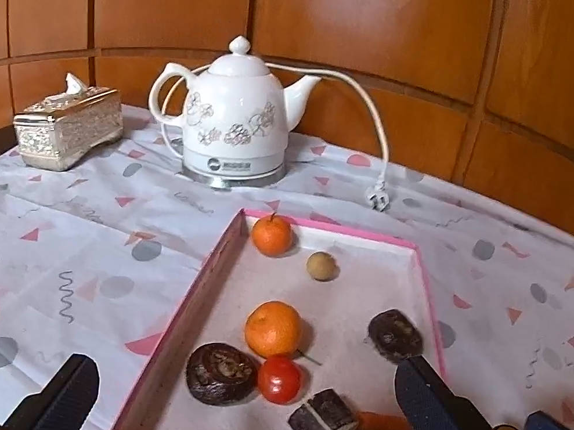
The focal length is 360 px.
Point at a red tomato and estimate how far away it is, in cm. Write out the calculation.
Position in the image: (278, 380)
Opposite edges: (258, 372), (302, 387)
Apparent size = √((302 - 258)² + (387 - 372)²) = 46 px
Real size ≈ 2.8 cm
Depth = focal length · real size / apparent size = 360 · 2.8 / 46 = 21.9 cm
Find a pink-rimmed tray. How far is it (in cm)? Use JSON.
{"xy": [184, 310], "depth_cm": 24.9}
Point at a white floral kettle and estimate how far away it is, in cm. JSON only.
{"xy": [235, 120], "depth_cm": 41.7}
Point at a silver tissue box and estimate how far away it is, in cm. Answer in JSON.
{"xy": [69, 131], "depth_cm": 48.0}
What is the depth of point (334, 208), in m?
0.40
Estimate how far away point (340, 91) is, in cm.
50.9
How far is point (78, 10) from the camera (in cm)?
59.5
